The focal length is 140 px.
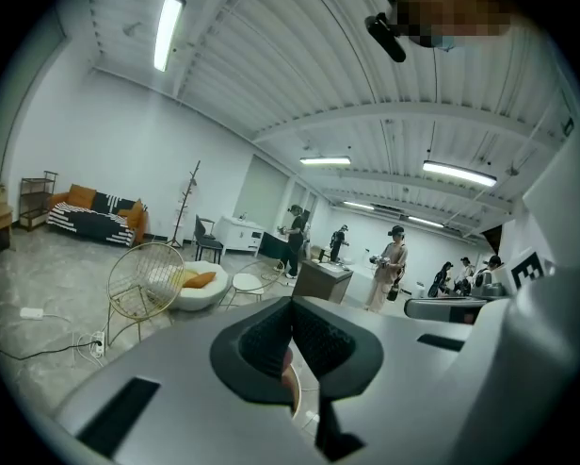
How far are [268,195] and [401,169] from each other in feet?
11.20

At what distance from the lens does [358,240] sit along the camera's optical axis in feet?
17.01

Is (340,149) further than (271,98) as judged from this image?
Yes

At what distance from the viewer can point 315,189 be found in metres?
5.09

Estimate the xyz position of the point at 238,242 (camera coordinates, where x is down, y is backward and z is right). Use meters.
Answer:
(0.242, -3.187, -1.186)

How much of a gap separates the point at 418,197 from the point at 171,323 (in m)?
5.36

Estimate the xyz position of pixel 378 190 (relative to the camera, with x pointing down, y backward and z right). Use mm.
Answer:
(-1264, -3879, 2705)

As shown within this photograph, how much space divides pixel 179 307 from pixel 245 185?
308.5 cm

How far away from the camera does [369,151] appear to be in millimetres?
2291

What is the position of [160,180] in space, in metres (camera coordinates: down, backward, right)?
(-0.957, -2.021, -2.419)

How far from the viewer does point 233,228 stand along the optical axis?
299.6 cm

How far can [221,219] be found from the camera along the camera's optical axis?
315.3cm

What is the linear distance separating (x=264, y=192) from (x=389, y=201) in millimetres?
4004

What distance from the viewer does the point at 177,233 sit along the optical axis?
229.6cm

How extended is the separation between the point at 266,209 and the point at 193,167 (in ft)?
7.45

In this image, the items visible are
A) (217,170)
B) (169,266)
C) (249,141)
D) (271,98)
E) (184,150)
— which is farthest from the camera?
(249,141)

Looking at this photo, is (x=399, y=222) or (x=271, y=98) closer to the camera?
(x=271, y=98)

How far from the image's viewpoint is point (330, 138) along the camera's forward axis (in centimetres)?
235.4

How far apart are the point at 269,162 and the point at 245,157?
30.49 inches

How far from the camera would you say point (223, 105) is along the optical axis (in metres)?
1.99

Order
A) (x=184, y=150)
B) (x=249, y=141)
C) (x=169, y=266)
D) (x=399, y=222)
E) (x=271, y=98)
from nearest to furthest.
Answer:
1. (x=169, y=266)
2. (x=271, y=98)
3. (x=184, y=150)
4. (x=249, y=141)
5. (x=399, y=222)

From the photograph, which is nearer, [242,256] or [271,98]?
[271,98]

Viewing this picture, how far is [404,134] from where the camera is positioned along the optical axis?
1.50m
